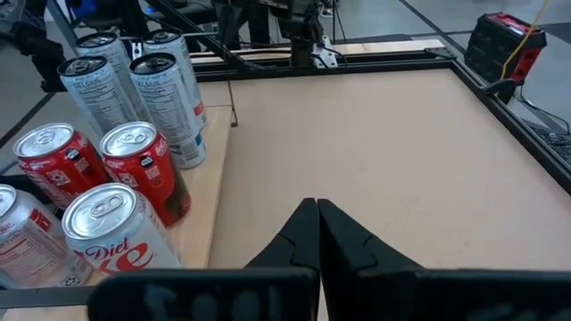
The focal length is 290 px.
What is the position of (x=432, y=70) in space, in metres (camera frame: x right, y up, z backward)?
(0.350, 0.221, -0.700)

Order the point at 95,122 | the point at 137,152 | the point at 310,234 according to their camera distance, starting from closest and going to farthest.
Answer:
the point at 310,234, the point at 137,152, the point at 95,122

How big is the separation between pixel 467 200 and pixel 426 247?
115 mm

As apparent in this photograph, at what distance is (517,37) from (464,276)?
259.3cm

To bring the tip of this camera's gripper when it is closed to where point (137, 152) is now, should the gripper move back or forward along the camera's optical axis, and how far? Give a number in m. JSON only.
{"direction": "forward", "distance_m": 0.112}

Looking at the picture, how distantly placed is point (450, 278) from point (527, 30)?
105.25 inches

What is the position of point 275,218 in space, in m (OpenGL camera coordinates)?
(-0.018, -0.077, -0.402)

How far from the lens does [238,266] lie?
34.8 centimetres

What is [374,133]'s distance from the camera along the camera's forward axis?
0.539 m

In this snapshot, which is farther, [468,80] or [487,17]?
[487,17]

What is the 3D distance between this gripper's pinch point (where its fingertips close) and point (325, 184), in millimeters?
344

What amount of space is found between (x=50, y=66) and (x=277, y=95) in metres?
0.534

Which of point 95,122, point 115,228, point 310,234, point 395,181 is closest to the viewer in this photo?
point 310,234

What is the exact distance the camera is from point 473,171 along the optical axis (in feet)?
1.509

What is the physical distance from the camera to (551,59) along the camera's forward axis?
2.496 metres

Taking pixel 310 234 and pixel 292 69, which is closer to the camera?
pixel 310 234

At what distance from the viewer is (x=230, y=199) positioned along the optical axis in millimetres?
433

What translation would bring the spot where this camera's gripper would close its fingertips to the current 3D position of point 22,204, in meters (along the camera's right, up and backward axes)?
(-0.189, -0.010, -0.084)

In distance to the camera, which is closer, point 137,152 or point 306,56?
point 137,152

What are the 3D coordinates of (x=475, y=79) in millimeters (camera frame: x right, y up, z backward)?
(418, 184, -643)

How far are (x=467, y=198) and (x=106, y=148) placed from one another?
453 millimetres

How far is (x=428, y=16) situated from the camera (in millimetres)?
3272

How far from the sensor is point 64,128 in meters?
0.236

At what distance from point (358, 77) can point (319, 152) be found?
0.291 metres

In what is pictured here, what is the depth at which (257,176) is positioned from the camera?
1.536ft

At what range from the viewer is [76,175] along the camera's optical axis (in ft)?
0.737

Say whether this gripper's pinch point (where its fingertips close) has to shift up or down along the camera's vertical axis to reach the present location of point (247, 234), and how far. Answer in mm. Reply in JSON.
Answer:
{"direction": "down", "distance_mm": 78}
